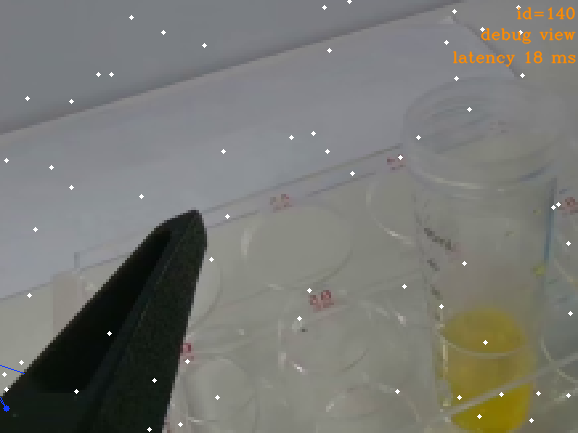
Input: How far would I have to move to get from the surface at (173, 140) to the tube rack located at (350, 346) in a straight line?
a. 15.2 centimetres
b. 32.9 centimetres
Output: a
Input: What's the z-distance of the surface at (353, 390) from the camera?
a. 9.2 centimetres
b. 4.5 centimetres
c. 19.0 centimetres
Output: c
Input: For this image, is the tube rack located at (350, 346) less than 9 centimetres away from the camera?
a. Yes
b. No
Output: b
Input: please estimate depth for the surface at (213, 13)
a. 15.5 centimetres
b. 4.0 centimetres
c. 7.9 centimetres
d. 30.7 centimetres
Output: d
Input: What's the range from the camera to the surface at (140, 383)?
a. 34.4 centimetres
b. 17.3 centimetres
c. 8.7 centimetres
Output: c
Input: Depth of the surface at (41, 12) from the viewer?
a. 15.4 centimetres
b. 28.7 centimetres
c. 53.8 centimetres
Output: b
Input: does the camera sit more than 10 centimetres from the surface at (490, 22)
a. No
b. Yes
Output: b
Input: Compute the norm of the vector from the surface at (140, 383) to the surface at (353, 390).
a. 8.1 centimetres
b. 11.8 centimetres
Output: b
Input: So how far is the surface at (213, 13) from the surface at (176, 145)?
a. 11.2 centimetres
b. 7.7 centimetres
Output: b
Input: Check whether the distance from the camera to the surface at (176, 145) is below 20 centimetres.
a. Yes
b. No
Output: b
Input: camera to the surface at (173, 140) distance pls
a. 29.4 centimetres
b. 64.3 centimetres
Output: a
